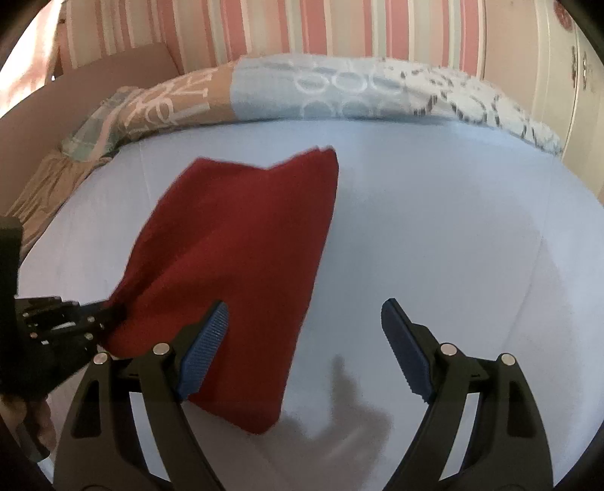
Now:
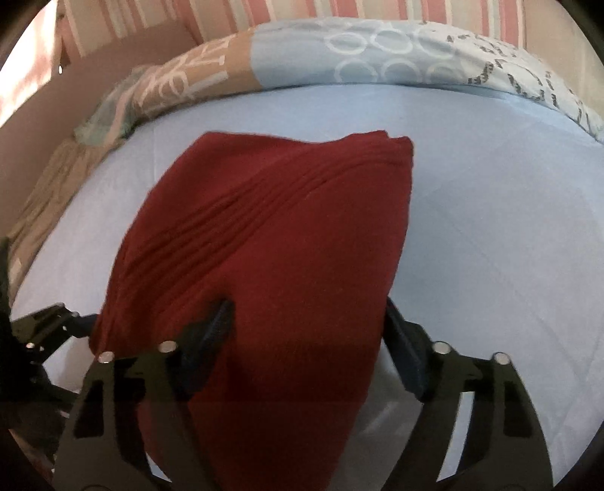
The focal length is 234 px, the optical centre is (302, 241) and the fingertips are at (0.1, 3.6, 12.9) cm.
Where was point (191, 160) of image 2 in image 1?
[186, 182]
